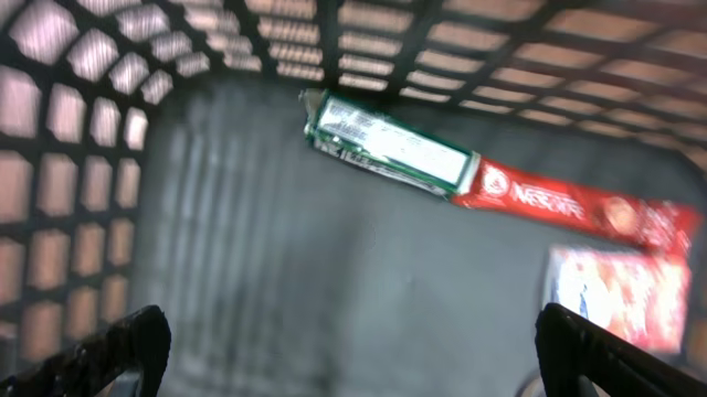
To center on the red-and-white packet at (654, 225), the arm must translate right.
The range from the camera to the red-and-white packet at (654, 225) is 9.2in.
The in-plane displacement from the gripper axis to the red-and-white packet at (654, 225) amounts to 7.8in to the right and 1.8in down.
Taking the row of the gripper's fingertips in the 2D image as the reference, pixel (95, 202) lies above it.
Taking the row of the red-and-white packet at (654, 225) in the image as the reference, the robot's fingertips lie below it.
